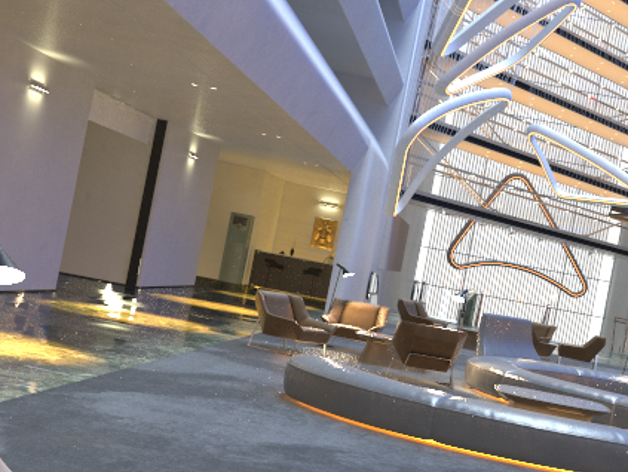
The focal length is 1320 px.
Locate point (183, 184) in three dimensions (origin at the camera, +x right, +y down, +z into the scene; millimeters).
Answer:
(-2823, -1115, 29422)

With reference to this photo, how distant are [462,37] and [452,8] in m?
2.67

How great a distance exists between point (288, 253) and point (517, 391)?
3070 centimetres

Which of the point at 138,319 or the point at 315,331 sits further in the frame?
the point at 138,319

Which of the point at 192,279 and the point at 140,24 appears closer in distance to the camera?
the point at 140,24

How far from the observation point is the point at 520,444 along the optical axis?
10.6 m

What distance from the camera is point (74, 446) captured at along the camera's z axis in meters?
8.15

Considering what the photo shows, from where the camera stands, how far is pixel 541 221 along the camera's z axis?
170 feet

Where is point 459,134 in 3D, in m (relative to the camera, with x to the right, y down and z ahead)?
(3.96, -2.77, 35.67)

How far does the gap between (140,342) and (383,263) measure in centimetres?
2959

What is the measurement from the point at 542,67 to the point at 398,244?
8.82m

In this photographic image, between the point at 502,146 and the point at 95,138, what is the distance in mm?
24251

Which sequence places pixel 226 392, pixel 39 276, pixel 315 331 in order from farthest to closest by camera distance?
pixel 39 276 > pixel 315 331 > pixel 226 392

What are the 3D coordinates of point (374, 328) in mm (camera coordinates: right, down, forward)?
(913, 1388, 19680)

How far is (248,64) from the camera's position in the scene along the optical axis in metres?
16.8

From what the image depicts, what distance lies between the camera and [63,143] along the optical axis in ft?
68.5

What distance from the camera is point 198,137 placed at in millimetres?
29984

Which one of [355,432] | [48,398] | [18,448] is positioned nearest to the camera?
[18,448]

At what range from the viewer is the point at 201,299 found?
27.4m

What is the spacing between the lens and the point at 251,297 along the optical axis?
32.2 m

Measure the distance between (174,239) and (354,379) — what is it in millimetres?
18395

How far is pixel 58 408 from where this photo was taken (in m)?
9.49

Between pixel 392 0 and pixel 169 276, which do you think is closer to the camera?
pixel 169 276
